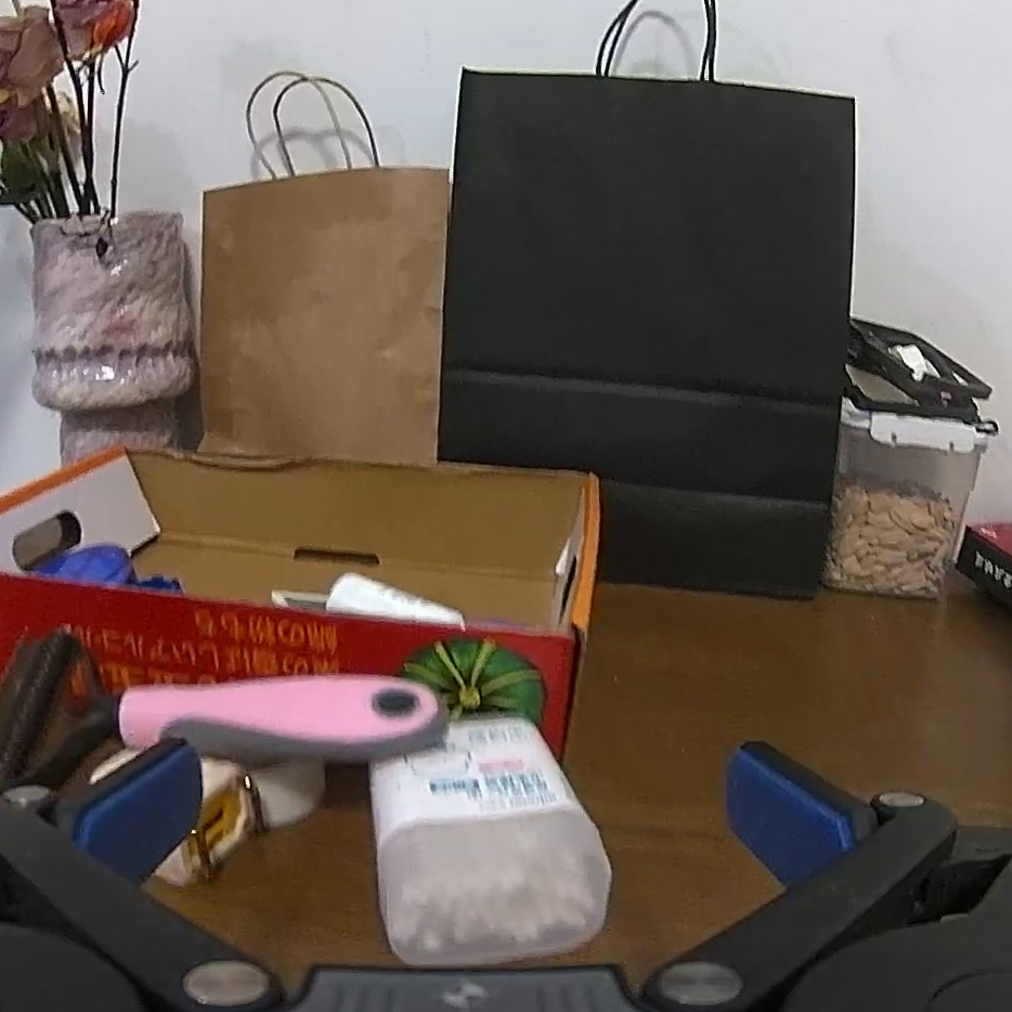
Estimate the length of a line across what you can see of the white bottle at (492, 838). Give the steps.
Physical size ~ 6.2 cm
Edges: (377, 859), (591, 822)
Apparent size = sqrt((591 - 377)**2 + (859 - 822)**2) = 217 px
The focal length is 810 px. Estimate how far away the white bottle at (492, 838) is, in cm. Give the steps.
Distance from the camera = focal length * physical size / apparent size = 810 * 6.2 / 217 = 23.1 cm
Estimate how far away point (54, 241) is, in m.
0.50
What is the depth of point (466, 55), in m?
0.53
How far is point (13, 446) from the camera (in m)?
0.72
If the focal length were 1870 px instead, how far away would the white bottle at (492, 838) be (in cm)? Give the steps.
Distance from the camera = focal length * physical size / apparent size = 1870 * 6.2 / 217 = 53.4 cm
